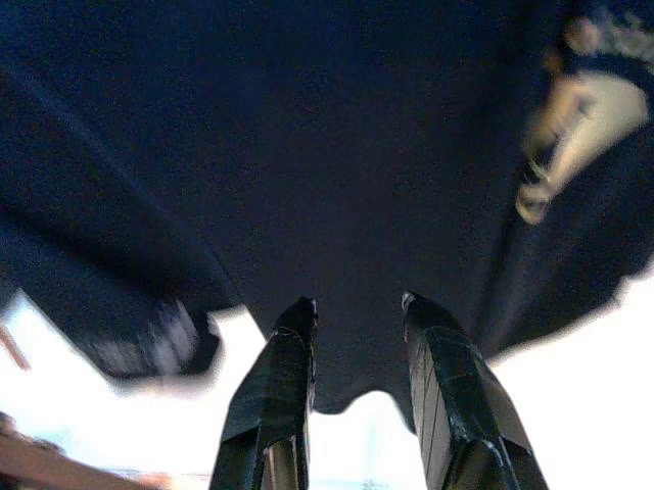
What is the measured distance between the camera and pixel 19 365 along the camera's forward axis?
38.99 inches

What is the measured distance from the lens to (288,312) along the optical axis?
0.325 feet

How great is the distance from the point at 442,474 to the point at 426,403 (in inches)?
0.48

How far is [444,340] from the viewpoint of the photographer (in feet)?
0.263

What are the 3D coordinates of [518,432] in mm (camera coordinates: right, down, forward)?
(30, 29, 64)

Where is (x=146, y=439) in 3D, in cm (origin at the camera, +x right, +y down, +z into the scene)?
(-37.7, 40.8, 85.8)

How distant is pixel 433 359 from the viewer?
76 mm

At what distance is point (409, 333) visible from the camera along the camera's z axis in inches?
3.65

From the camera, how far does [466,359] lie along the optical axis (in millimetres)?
76

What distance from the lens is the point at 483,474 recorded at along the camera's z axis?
0.206 feet

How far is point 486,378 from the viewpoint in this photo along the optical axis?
0.072 meters

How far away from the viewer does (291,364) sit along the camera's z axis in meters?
0.079

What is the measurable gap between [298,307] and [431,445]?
0.044 m

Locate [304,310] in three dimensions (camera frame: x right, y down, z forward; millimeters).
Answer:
(-6, 16, 101)
